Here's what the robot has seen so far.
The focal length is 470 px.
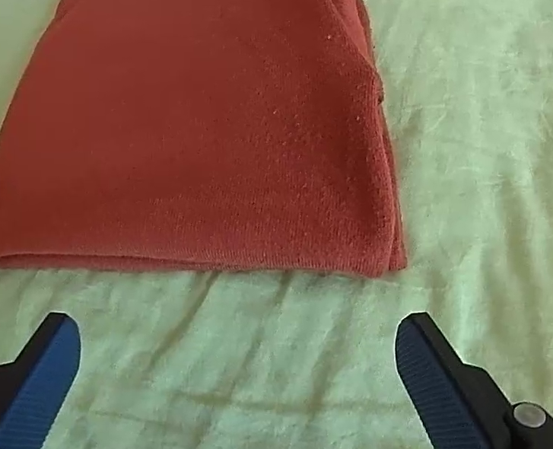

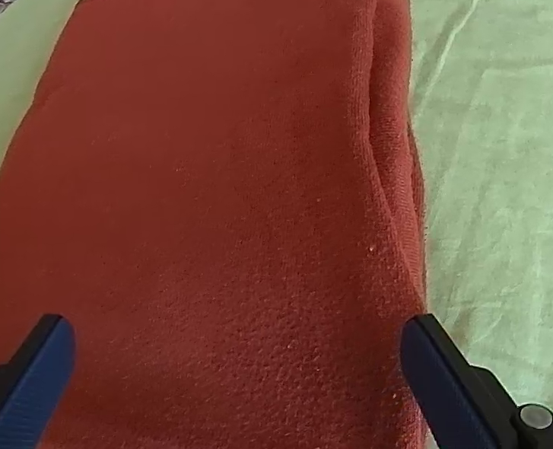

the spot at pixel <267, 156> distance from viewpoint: 18.8 centimeters
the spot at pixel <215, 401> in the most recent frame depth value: 15.7 centimeters
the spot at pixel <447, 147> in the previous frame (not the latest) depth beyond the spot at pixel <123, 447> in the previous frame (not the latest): 4.3 centimeters
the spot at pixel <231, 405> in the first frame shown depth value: 18.1 centimeters
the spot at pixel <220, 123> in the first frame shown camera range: 20.9 centimeters
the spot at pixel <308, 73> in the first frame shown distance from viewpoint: 20.2 centimeters
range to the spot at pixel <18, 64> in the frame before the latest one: 33.4 centimeters
